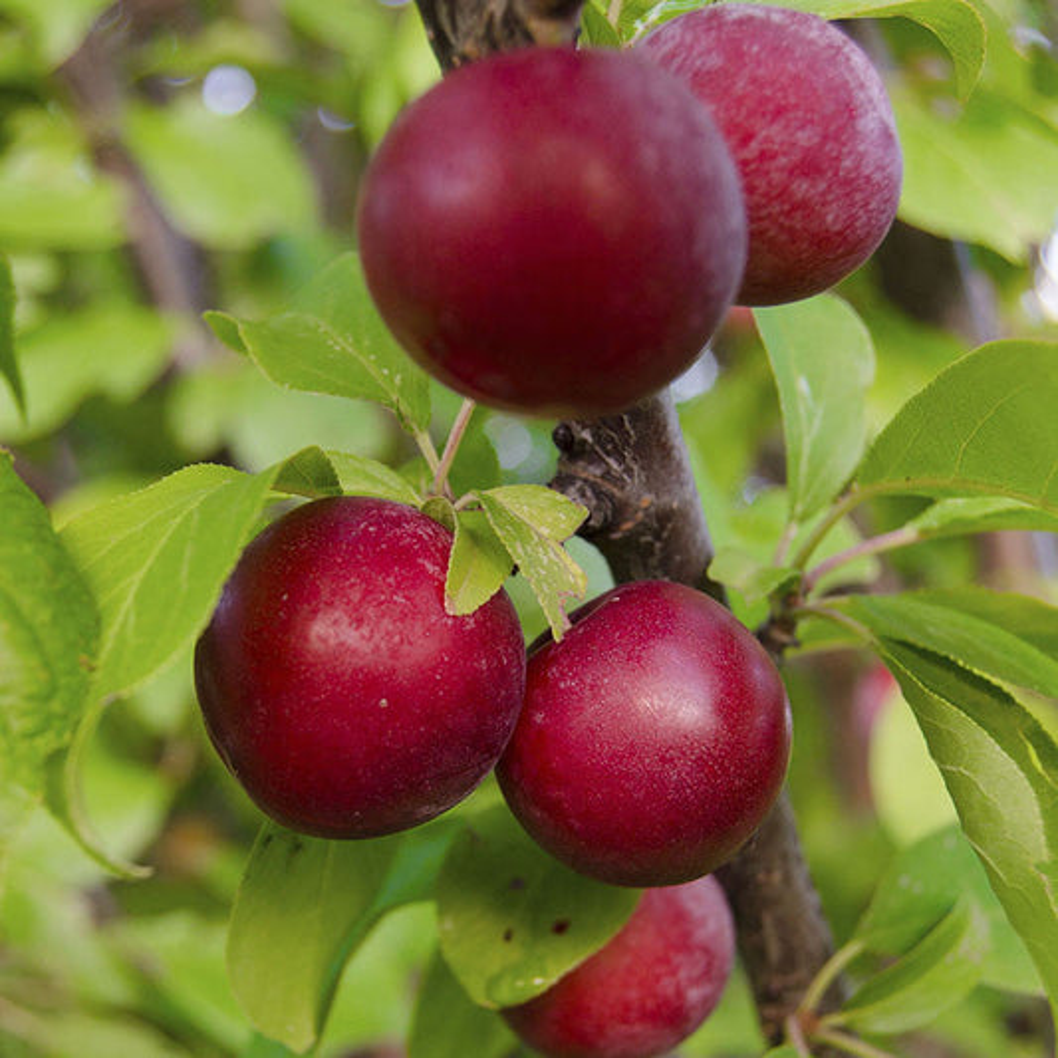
How far is the dark red plum seen at (554, 231) from where the picture was taken? (in centimetres)
Answer:
21.7 cm
Would a 3.2 cm slot accommodate the dark red plum seen at (554, 231) widthwise?
Answer:
nope
Between the brown branch seen at (677, 546) and the dark red plum seen at (554, 231), how far is it? (in centimetres)
Answer:
11.1 cm
How wide should I open the fingers to get around the brown branch seen at (677, 546)? (in centimetres)
Answer:
1.7 cm
How far is the brown branch seen at (677, 546) from where the picture was taken? (in centimetres)
Answer:
31.9 cm
